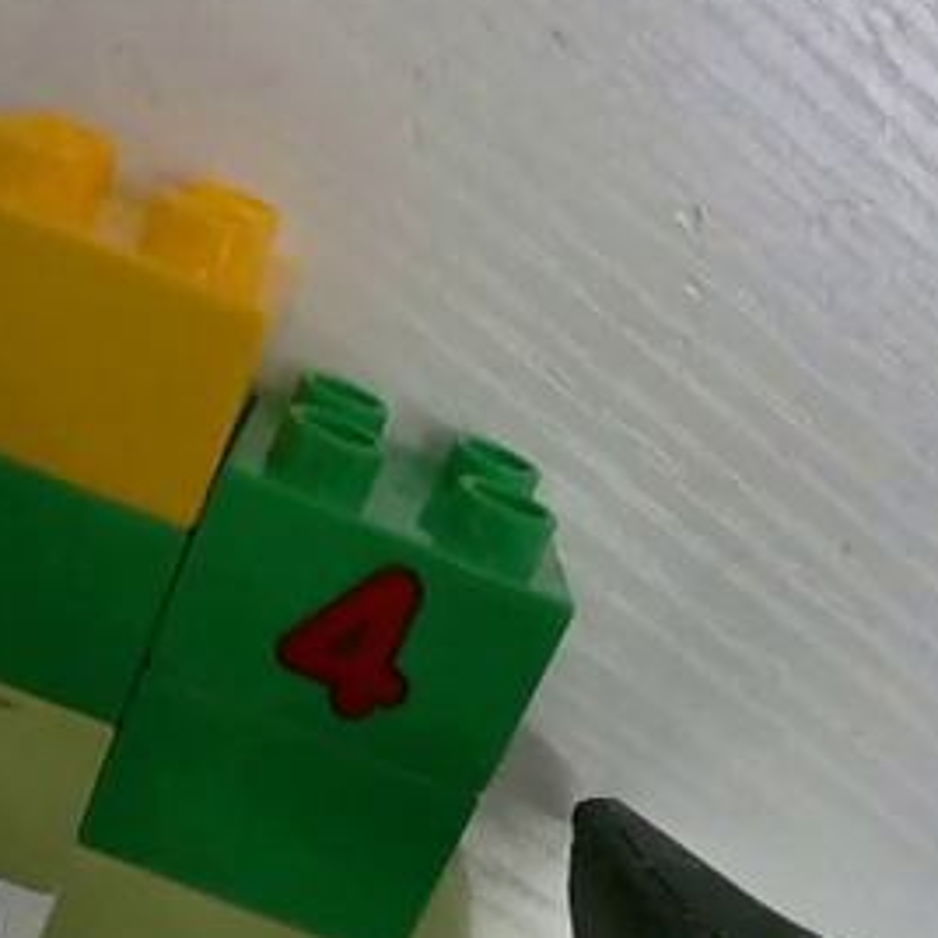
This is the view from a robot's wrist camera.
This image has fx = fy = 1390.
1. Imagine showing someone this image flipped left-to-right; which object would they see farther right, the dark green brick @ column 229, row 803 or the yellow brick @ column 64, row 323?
the yellow brick
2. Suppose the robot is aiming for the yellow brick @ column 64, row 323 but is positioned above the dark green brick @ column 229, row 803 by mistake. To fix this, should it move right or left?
left
